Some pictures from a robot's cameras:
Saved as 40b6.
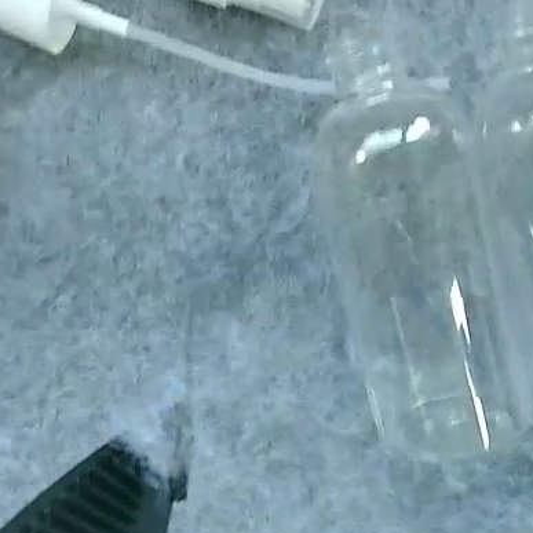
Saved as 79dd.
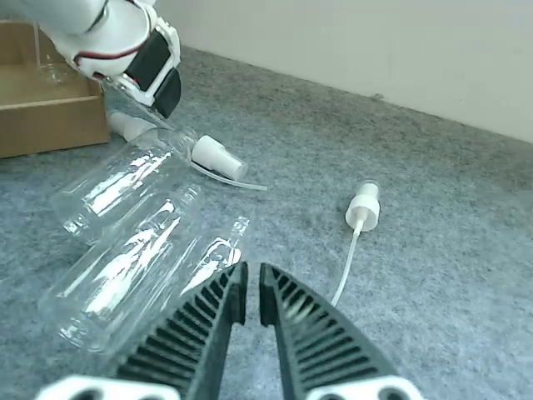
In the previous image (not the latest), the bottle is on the right.
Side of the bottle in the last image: left.
